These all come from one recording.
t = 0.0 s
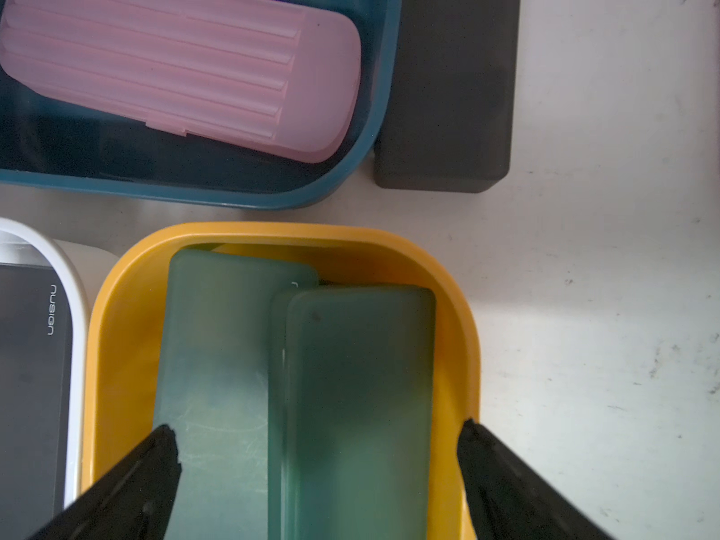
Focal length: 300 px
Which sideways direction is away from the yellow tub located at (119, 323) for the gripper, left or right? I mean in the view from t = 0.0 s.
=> Right.
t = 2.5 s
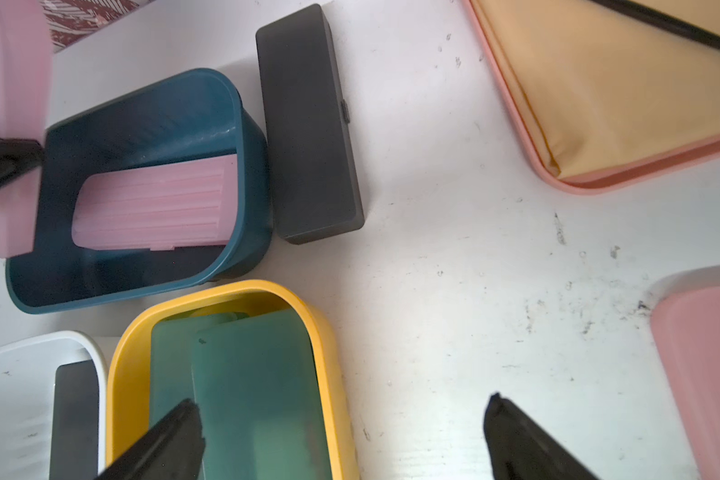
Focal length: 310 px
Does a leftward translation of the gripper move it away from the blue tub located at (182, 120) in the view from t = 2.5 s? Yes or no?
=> No.
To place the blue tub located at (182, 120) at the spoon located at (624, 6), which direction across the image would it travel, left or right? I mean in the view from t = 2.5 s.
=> Right.
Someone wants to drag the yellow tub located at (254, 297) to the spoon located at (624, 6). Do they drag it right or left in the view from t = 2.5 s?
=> Right.
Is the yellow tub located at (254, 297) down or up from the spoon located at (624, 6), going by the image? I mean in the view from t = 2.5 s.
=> Down.
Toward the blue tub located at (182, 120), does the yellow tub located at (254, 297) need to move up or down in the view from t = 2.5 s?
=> Up.
